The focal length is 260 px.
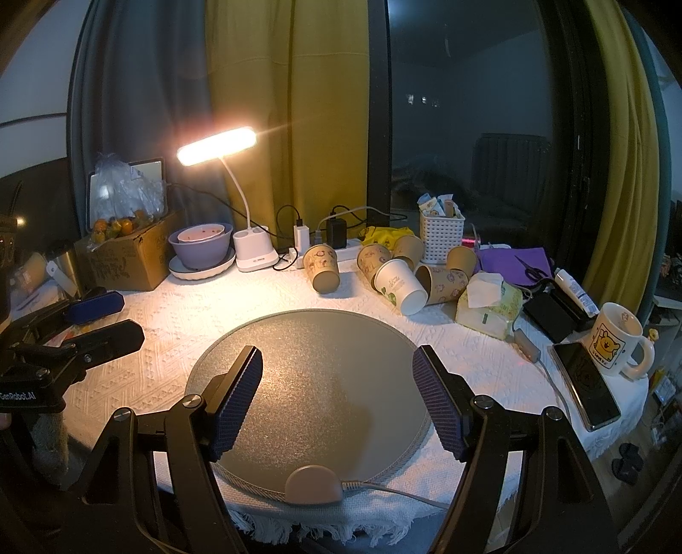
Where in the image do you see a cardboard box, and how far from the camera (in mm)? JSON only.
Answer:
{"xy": [128, 260], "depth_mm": 446}

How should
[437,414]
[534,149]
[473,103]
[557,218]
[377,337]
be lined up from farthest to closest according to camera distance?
[557,218], [534,149], [473,103], [377,337], [437,414]

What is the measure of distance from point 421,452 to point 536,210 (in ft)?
3.65

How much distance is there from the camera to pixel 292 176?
596 mm

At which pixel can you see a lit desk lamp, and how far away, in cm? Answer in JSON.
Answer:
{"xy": [252, 252], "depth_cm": 61.9}

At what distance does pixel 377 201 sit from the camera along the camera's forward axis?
2.190 feet

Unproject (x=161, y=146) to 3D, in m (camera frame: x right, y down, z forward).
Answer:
(-0.477, -0.360, 0.527)

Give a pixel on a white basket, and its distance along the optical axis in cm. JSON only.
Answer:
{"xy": [441, 235], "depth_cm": 57.0}

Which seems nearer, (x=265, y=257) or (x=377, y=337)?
(x=377, y=337)

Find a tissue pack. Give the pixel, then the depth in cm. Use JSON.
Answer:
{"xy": [488, 305], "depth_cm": 34.5}

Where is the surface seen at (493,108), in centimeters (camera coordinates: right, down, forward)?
(52.3, -57.1, 62.7)

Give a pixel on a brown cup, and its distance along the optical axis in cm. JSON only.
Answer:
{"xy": [323, 267], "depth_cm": 48.2}

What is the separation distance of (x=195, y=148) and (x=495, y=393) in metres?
0.61

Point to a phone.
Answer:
[586,384]

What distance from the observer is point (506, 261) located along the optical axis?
0.52 m

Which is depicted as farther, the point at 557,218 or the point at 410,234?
the point at 557,218

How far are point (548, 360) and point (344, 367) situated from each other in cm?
31.0

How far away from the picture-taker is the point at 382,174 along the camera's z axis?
63.8 cm

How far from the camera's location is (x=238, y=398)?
84 mm

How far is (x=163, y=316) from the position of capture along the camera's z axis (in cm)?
41.5

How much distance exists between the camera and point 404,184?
68.4cm

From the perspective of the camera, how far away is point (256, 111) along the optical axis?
1.533ft

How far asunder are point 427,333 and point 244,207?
0.50 metres
